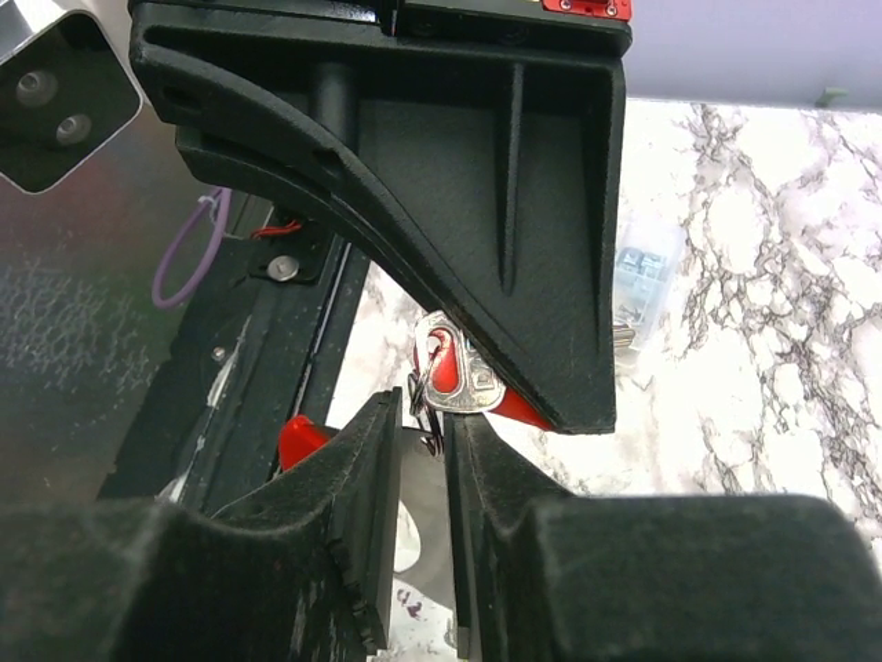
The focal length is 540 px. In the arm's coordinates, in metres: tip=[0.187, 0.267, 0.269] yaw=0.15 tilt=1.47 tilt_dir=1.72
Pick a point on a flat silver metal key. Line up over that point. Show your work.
Flat silver metal key: pixel (458, 379)
Where the gripper would land: (424, 405)
Offset right in the image ≈ 0.009 m
Offset up in the image ≈ -0.007 m (measured in the arm's xy plane; from this camera angle, the point appears above the landing spot)
Image right, in the arm's axes = (cos(yaw), sin(yaw)) = (cos(0.15), sin(0.15)) = (0.989, 0.149)
Image up, in the arm's axes = (-sin(yaw), cos(yaw)) = (-0.149, 0.989)
Move = offset right × image right + offset up × image up = 0.009 × (0.989, 0.149) + (-0.007) × (-0.149, 0.989) = (0.010, -0.006) m
New position = tip + move = (0.187, 0.267) + (0.010, -0.006) = (0.197, 0.261) m
Distance to move = √(0.010² + (-0.006)²) = 0.012 m
Lined up to begin with (within 0.02 m)? 0.012 < 0.02, so yes
